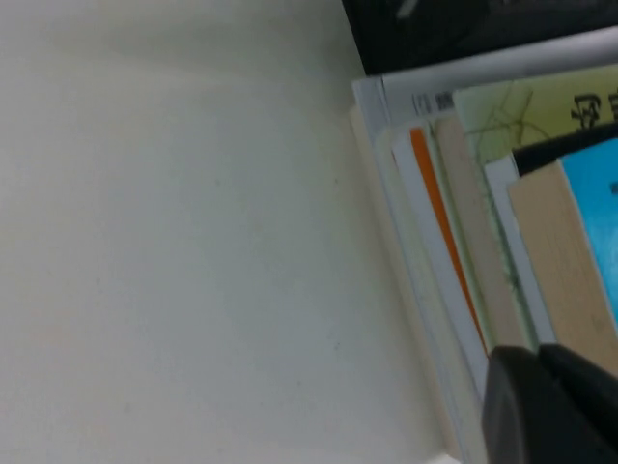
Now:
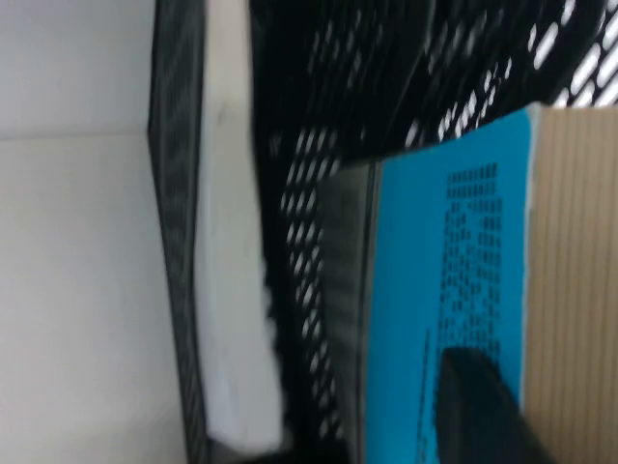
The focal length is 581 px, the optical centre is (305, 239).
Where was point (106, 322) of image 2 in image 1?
out of view
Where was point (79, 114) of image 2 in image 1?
out of view
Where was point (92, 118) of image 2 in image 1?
out of view
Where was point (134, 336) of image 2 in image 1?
out of view
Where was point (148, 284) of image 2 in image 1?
out of view
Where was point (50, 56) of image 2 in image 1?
out of view
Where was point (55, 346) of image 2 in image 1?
out of view
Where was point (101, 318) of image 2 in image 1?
out of view
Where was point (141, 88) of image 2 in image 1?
out of view
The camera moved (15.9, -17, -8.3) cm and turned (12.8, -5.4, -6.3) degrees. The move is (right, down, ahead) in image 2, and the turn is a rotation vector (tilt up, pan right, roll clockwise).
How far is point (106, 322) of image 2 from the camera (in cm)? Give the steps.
In image 1: out of view, so can't triangulate
Estimated depth ≈ 43.3 cm
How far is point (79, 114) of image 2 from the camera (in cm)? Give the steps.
In image 1: out of view, so can't triangulate
Estimated depth ≈ 45.0 cm
